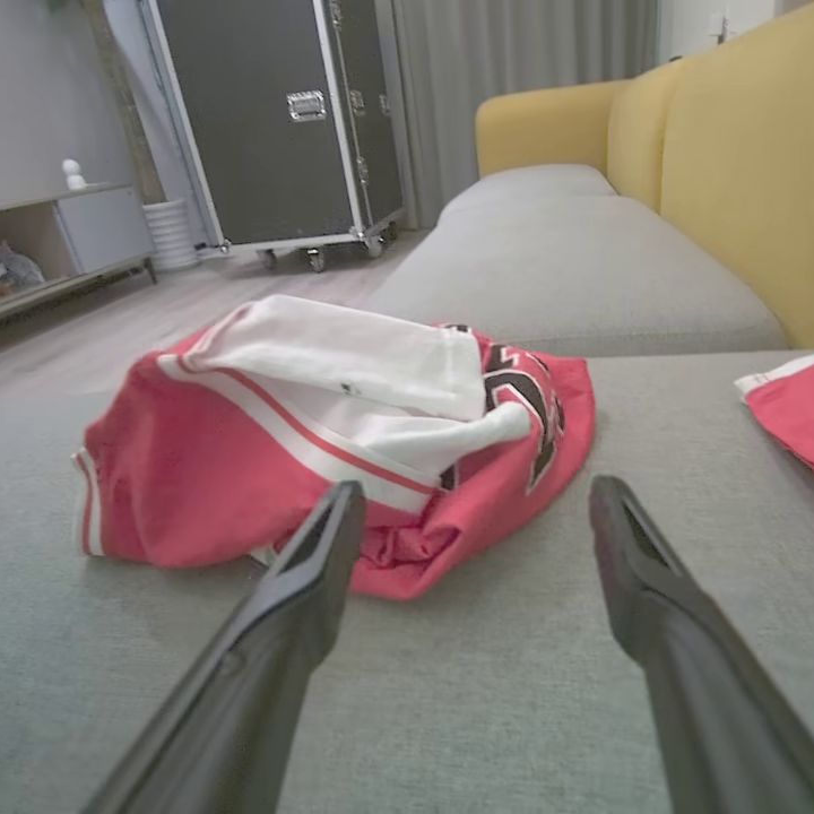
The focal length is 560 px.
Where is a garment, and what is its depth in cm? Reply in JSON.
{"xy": [314, 393], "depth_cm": 22.3}
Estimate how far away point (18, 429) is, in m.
0.435
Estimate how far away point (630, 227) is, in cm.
98.6
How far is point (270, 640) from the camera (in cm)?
7.4
